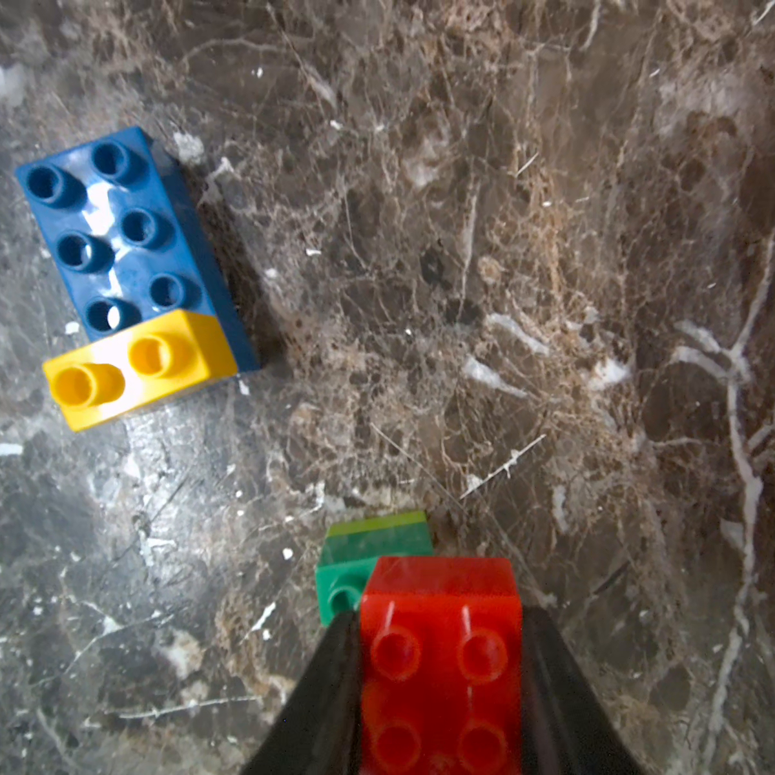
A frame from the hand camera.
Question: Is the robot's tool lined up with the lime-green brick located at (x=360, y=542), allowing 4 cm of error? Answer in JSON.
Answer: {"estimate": true}

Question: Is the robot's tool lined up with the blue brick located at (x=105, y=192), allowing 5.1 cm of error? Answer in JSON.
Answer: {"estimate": false}

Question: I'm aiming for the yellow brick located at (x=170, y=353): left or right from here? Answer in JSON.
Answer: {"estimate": "left"}

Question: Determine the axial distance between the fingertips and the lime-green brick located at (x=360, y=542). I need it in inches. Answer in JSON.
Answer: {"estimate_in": 1.2}

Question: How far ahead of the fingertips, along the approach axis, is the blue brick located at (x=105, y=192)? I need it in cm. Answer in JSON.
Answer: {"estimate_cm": 5.6}

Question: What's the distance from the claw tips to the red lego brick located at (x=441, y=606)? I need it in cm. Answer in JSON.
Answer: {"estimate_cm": 1.6}

